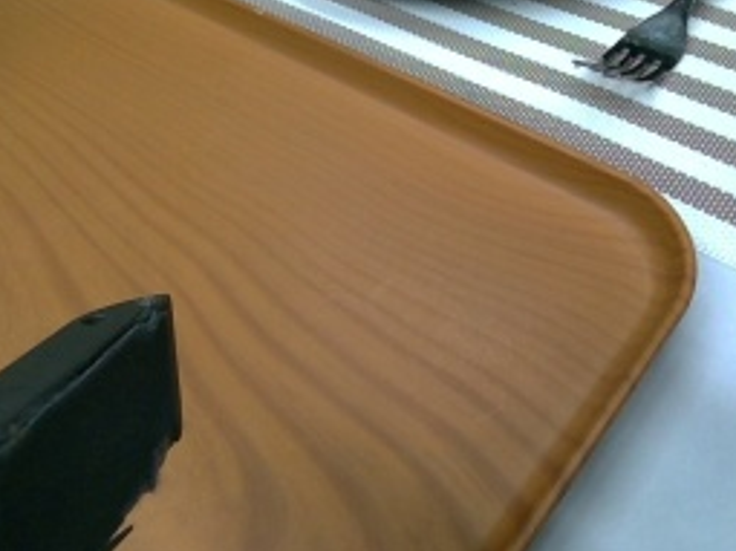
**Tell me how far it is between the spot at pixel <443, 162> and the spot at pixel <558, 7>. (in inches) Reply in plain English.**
4.0in

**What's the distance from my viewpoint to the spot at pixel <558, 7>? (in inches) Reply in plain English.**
9.8in.

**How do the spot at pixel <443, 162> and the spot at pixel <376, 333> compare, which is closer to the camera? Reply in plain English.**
That would be the spot at pixel <376, 333>.

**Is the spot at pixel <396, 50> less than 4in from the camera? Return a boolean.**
False

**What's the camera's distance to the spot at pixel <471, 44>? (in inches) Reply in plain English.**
Approximately 9.4in.

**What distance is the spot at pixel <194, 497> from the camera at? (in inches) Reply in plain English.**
The depth is 5.9in.

